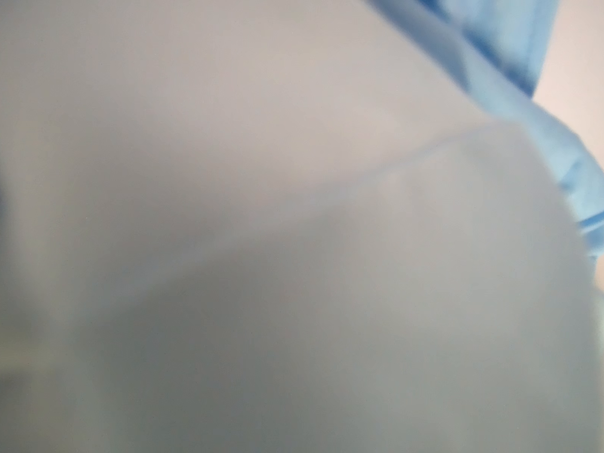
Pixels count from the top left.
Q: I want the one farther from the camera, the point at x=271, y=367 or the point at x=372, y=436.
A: The point at x=271, y=367
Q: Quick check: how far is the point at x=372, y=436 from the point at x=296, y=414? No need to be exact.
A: Around 42 millimeters
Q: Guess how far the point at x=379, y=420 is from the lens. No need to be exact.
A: Around 76 millimeters
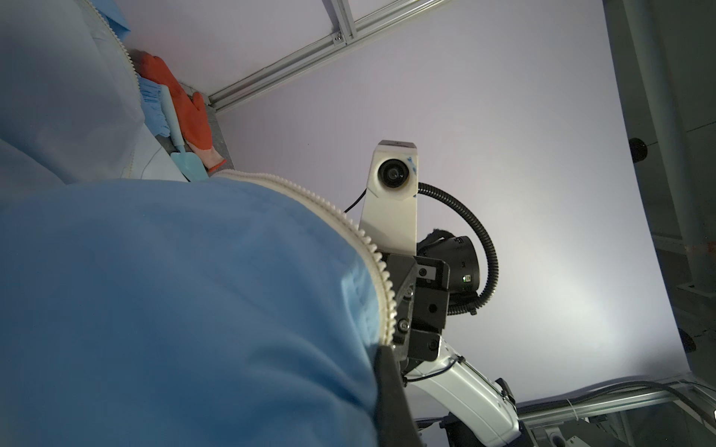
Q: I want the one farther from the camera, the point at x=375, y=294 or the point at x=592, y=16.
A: The point at x=592, y=16
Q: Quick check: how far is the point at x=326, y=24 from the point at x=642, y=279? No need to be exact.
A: Around 962 millimeters
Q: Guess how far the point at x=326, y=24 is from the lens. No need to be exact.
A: Around 574 millimeters
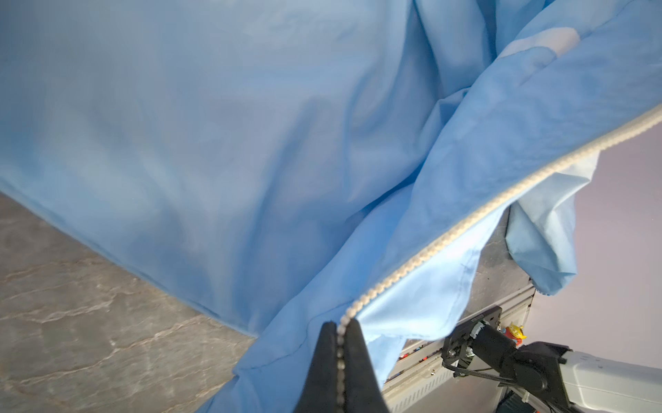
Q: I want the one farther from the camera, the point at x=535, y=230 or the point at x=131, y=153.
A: The point at x=535, y=230
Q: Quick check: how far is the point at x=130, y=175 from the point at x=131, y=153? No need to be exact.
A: Around 12 millimeters
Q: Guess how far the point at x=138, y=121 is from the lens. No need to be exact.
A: Around 136 millimeters
